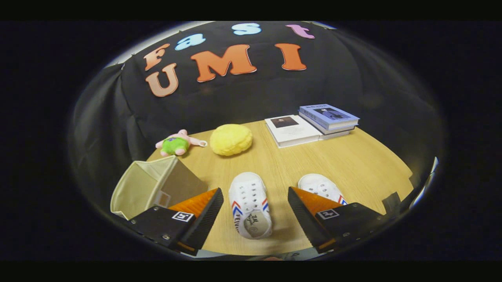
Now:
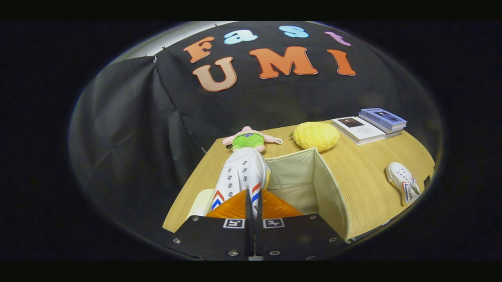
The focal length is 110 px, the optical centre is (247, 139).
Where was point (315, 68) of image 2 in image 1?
[254, 66]
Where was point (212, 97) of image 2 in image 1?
[161, 102]
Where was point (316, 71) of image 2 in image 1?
[254, 69]
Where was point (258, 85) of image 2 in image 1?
[198, 88]
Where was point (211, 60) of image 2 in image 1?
[160, 67]
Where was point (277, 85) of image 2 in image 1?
[215, 87]
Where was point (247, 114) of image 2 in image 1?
[192, 116]
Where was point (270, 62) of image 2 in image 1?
[208, 65]
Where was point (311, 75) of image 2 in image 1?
[249, 73]
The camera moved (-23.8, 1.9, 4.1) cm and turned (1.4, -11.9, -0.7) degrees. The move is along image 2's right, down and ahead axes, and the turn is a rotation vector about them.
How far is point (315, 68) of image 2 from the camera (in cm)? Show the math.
In image 1: (254, 66)
Lens distortion: too large to triangulate
Depth ≈ 44.7 cm
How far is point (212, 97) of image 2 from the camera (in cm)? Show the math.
In image 1: (161, 102)
Lens distortion: too large to triangulate
Depth ≈ 61.8 cm
